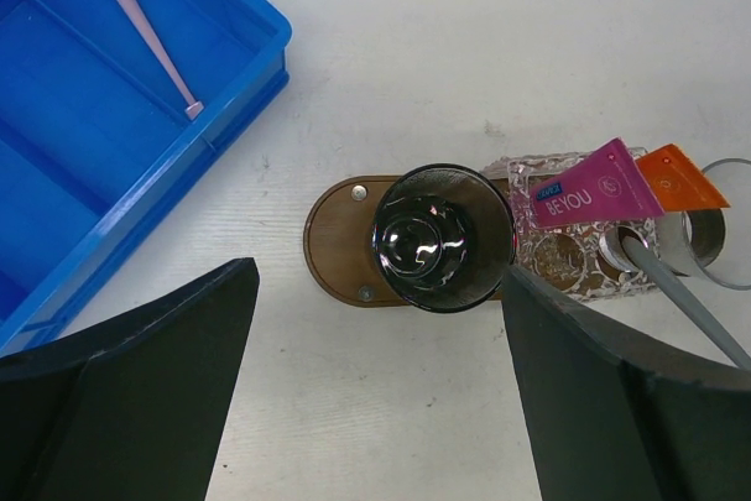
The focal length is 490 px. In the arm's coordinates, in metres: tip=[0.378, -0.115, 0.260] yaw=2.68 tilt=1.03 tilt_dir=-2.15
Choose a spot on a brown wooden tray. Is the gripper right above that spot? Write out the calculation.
Brown wooden tray: pixel (332, 250)
Going straight down, the gripper lands at: (333, 280)
Offset right in the picture ≈ -0.001 m
Offset up in the picture ≈ 0.023 m
Picture right, in the arm's axes = (cos(yaw), sin(yaw)) = (cos(2.68), sin(2.68)) = (-0.895, 0.445)
Picture up, in the arm's axes = (-sin(yaw), cos(yaw)) = (-0.445, -0.895)
Move = offset right × picture right + offset up × picture up = -0.001 × (-0.895, 0.445) + 0.023 × (-0.445, -0.895) = (-0.009, -0.021) m
Target = tip + move = (0.378, -0.115) + (-0.009, -0.021) = (0.369, -0.136) m
Length of the move = √((-0.009)² + (-0.021)²) = 0.023 m
Lined up (within 0.02 m)? 0.023 ≥ 0.02, so no
